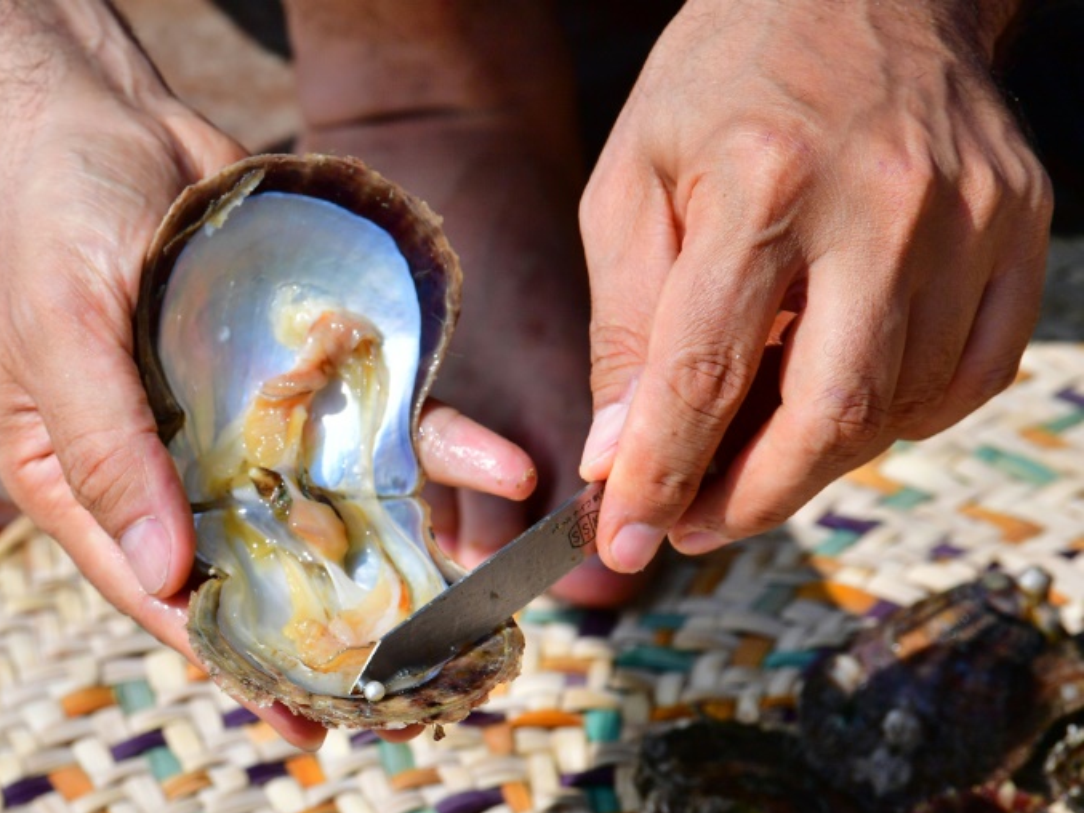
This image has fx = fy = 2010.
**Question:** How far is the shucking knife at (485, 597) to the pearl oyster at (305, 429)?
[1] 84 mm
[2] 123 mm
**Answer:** 1

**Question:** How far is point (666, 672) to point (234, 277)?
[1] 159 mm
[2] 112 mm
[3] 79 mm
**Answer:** 1

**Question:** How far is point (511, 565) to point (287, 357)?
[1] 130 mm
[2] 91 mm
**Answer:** 2

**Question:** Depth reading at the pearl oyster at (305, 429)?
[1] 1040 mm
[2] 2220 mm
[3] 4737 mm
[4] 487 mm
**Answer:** 4

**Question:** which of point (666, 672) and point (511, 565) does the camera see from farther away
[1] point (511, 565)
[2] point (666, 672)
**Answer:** 2

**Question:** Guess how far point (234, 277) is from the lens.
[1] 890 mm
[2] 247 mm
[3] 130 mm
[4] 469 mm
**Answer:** 4

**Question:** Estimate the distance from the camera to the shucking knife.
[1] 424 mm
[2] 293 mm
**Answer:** 1

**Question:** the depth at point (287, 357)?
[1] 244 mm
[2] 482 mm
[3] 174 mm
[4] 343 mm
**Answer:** 2

